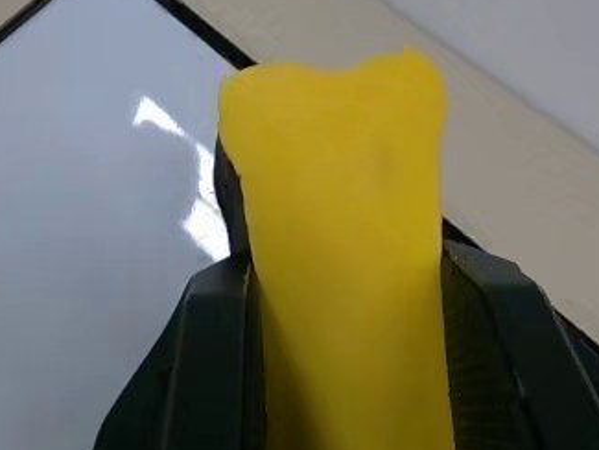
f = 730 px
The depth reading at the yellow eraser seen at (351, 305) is 9.3 cm.
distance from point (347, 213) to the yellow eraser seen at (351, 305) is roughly 1.2 cm
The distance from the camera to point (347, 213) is 9.5 cm.
